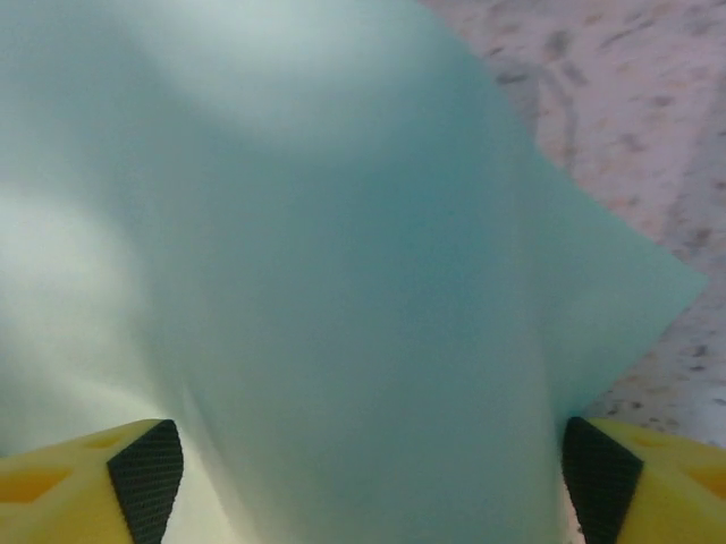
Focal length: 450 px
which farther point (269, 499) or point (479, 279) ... point (269, 499)
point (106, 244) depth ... 99 mm
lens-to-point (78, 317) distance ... 106 mm
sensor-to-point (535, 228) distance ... 81 mm
